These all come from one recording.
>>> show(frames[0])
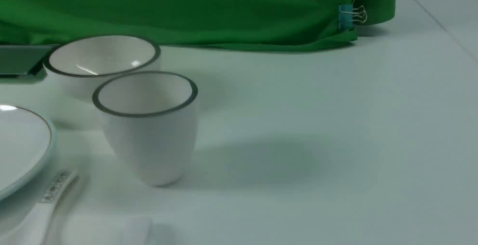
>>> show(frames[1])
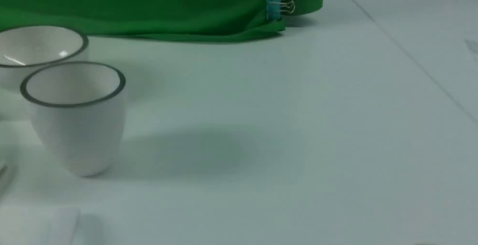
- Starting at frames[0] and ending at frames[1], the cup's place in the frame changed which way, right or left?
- Left
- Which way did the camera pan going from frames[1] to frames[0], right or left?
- Left
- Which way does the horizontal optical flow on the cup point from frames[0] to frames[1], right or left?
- Left
